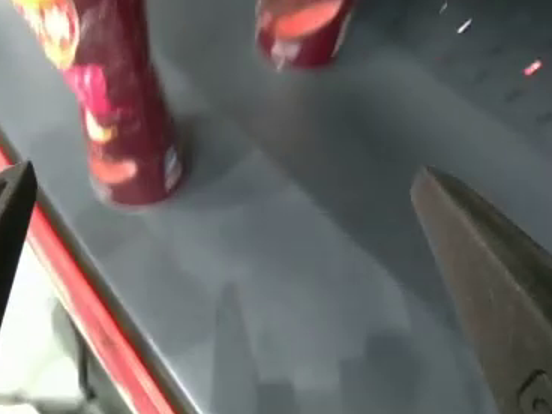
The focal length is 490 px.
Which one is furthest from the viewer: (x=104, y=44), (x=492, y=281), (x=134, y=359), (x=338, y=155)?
(x=338, y=155)

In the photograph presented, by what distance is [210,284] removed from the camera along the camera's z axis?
30.1 centimetres

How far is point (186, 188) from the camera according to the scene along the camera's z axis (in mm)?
333

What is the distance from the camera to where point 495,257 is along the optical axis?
9.7cm

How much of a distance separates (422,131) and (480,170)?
0.048 metres

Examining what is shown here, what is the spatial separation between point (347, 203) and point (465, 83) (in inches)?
5.61

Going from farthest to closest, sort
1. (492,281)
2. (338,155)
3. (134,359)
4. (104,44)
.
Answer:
(338,155)
(134,359)
(104,44)
(492,281)

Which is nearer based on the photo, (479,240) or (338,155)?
(479,240)

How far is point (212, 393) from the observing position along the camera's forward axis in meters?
0.271

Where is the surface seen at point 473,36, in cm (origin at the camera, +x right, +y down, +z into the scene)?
(13.7, -12.1, 37.1)

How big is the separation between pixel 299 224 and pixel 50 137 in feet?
0.625

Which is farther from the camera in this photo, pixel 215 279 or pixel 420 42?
pixel 420 42

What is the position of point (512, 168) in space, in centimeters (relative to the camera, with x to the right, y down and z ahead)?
(16.1, -2.7, 37.2)

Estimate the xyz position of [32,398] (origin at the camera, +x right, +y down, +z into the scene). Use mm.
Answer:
(-551, 437, 1042)

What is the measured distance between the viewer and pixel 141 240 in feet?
1.013

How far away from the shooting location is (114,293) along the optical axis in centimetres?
29.0

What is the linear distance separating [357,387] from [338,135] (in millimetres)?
175

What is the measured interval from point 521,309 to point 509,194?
0.295m

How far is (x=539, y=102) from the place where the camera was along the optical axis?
36.6 cm

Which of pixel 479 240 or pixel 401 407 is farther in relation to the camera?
pixel 401 407

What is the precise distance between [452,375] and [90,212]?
0.238 metres

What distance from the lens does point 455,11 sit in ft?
1.213

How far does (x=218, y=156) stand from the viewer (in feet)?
1.146
